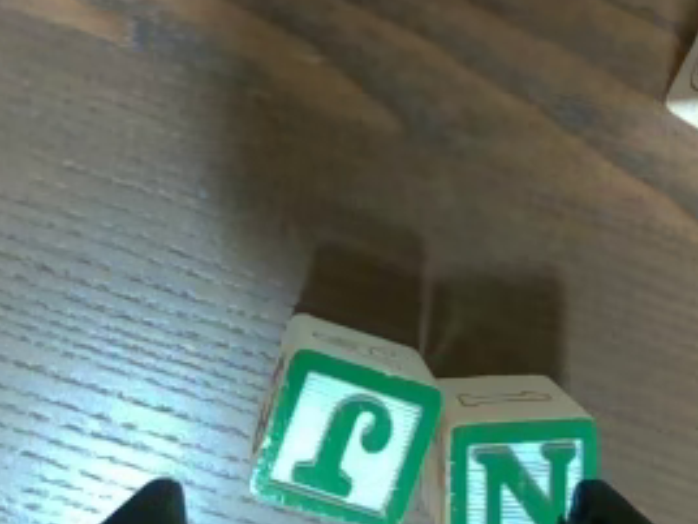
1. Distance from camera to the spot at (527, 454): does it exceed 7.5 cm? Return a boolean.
true
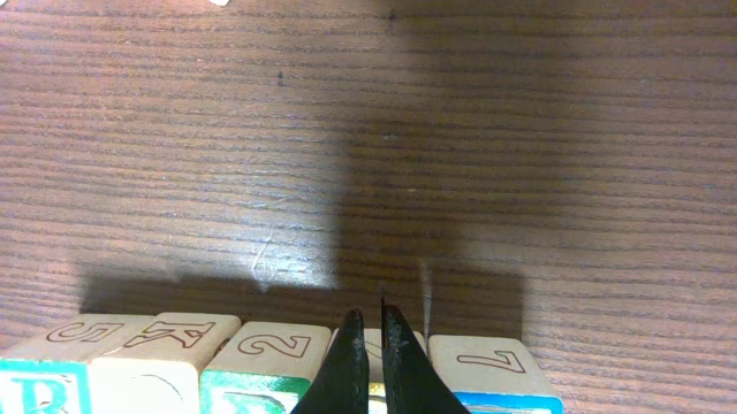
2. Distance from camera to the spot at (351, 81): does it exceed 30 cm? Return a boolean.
false
